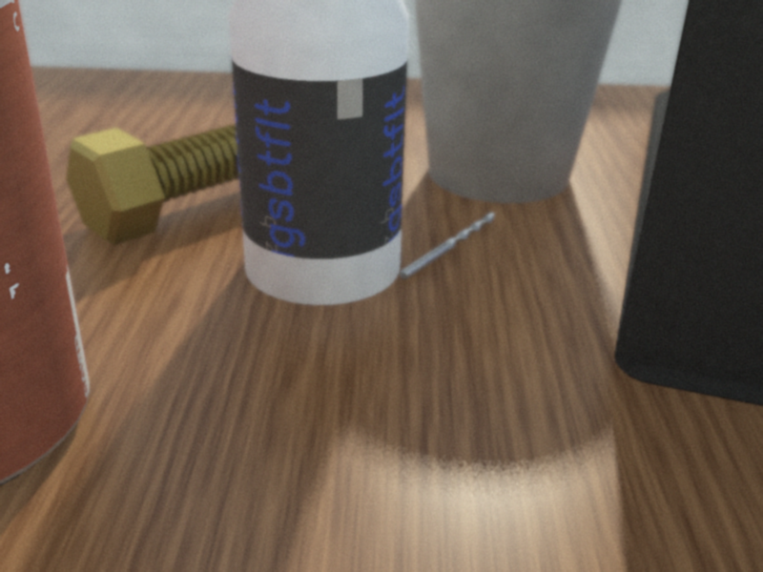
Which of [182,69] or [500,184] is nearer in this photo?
[500,184]

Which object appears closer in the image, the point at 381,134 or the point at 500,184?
the point at 381,134

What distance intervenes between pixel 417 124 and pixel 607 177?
0.091 metres

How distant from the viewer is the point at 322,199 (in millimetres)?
232

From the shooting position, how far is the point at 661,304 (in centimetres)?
19.4

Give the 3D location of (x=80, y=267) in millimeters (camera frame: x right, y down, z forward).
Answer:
(-93, -6, 264)

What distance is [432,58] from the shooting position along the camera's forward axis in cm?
29.6

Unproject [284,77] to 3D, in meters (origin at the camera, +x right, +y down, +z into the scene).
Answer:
(-0.024, -0.052, 0.216)

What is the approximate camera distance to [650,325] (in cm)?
20.1

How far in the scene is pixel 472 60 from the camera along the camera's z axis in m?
0.283

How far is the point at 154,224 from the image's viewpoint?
28.2 centimetres

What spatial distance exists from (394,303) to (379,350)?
0.024 meters

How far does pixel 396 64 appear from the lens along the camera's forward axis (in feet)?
0.738

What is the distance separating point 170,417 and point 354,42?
102 millimetres

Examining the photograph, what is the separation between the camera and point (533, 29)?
27.2 cm

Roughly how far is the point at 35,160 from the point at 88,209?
114 mm

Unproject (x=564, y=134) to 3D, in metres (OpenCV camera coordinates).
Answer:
(0.064, -0.053, 0.301)

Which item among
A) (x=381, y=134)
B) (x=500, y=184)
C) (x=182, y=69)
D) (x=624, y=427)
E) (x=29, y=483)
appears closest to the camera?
(x=29, y=483)

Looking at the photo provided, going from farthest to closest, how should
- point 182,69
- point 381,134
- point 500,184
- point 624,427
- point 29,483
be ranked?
point 182,69
point 500,184
point 381,134
point 624,427
point 29,483

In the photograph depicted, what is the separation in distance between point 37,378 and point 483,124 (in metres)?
0.175

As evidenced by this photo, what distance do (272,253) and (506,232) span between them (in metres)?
0.088

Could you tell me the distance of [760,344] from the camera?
195 mm
